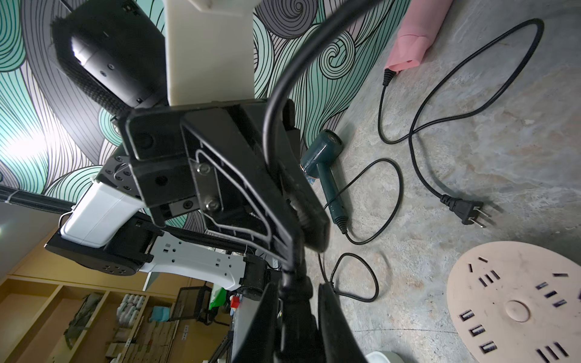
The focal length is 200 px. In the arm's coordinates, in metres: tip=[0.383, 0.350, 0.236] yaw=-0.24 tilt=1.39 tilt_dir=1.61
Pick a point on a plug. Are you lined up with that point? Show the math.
Plug: at (467, 209)
Where the gripper would land if lowered straight down: (496, 341)
Gap right in the picture ≈ 0.034 m (measured in the arm's xy plane; from this camera angle, the point appears left of the landing spot)
Gap up in the picture ≈ 0.110 m
Picture right, in the arm's axes = (cos(yaw), sin(yaw)) = (cos(-0.24), sin(-0.24)) = (0.971, -0.238)
Picture up, in the arm's axes = (-sin(yaw), cos(yaw)) = (0.238, 0.971)
Move = gap right · picture right + gap up · picture up = 0.034 · (0.971, -0.238) + 0.110 · (0.238, 0.971) = (0.059, 0.099) m
New position = tip + move = (0.383, 0.350) + (0.059, 0.099) = (0.442, 0.449) m
Length of the move = √(0.059² + 0.099²) = 0.115 m
Lined up (within 0.02 m)? 0.115 ≥ 0.02, so no
